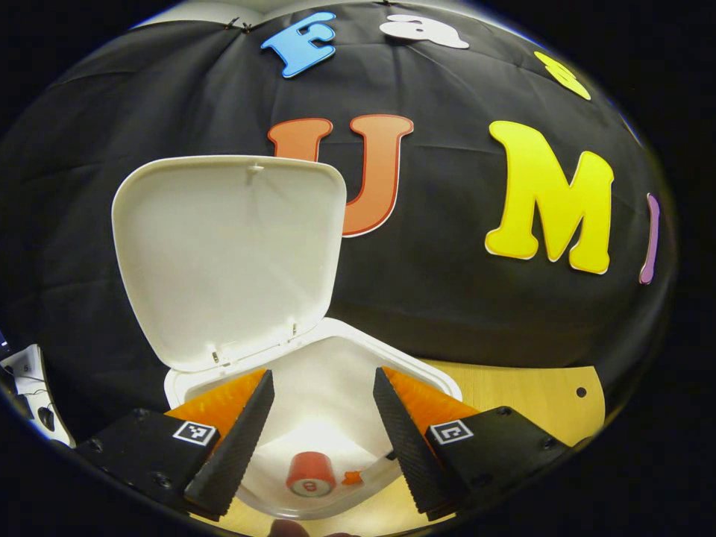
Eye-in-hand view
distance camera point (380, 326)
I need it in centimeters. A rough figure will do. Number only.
50

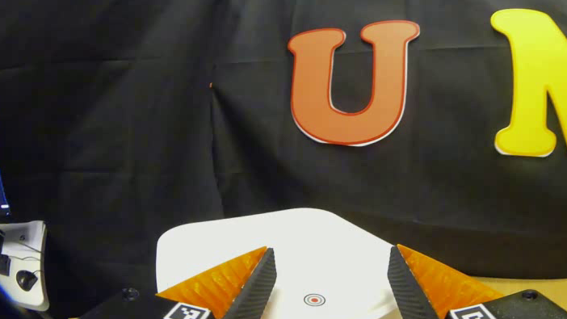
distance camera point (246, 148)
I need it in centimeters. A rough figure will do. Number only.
72

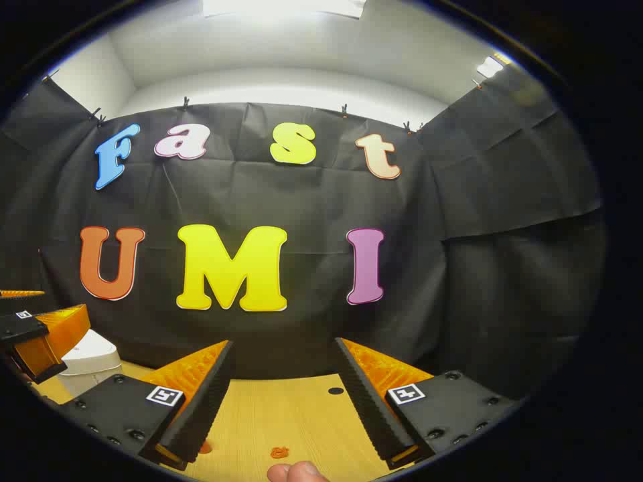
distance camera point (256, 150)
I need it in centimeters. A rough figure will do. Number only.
76

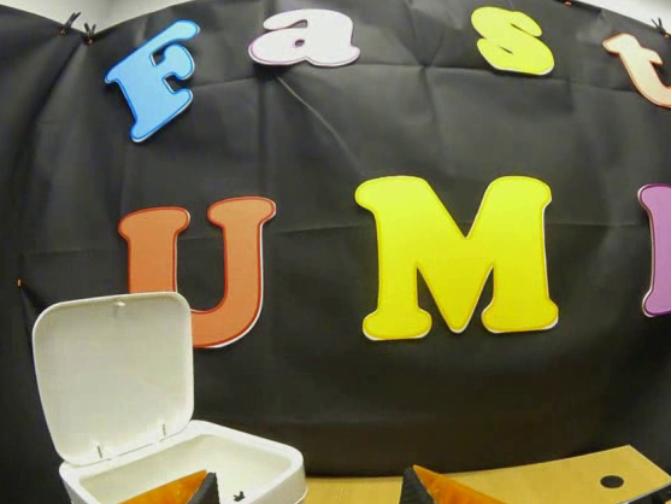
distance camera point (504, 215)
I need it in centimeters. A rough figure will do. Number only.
62

